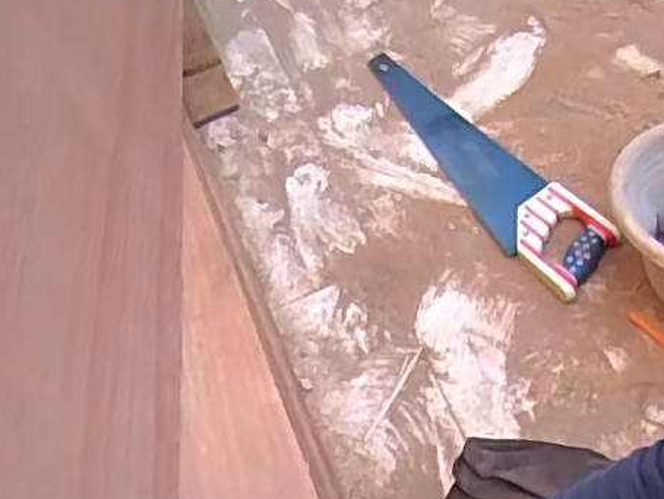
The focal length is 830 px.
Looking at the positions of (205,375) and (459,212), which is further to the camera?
(459,212)

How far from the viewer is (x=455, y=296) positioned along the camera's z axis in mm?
1059

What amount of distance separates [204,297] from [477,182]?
0.417 metres

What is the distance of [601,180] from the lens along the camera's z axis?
1.084m

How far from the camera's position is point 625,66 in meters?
1.219

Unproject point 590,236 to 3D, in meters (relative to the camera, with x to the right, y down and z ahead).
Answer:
(0.326, -0.017, 1.014)

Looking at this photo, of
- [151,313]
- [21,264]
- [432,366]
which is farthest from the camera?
[432,366]

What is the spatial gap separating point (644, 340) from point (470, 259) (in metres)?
0.251

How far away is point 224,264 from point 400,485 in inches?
13.17

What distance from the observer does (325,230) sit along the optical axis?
117.6 cm

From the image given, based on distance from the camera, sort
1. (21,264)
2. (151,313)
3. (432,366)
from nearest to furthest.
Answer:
(21,264), (151,313), (432,366)

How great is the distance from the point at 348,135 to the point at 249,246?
0.235 m

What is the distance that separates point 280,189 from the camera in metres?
1.243

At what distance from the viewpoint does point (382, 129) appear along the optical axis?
4.120ft

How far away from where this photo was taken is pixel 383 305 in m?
1.079

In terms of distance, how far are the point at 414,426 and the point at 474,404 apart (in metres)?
0.075

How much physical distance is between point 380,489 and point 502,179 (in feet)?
1.535

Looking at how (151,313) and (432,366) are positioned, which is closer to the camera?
(151,313)

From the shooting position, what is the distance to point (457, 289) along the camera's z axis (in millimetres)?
1065

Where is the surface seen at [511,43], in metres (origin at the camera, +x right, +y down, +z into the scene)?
(0.287, -0.329, 1.303)

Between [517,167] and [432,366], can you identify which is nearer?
[432,366]

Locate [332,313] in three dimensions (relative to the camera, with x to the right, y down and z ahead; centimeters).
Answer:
(0.4, 8.4, 108.9)

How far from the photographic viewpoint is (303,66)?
1.390 meters
